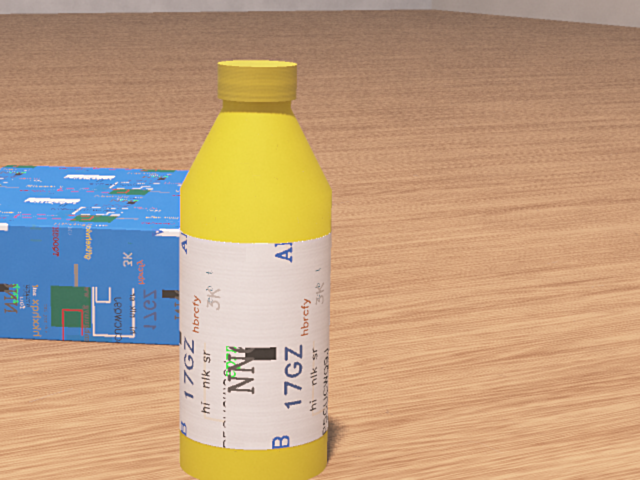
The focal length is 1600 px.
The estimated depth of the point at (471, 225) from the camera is 115.7 cm.
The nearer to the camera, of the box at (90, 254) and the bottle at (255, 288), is the bottle.
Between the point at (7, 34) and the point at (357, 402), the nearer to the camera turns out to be the point at (357, 402).
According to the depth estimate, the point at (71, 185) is 92.7 cm from the camera.
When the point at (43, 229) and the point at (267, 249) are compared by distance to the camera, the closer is the point at (267, 249).
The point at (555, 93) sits 214.4 cm from the camera.
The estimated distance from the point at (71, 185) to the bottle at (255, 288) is 36.2 cm.
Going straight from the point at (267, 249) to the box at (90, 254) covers 23.6 cm.
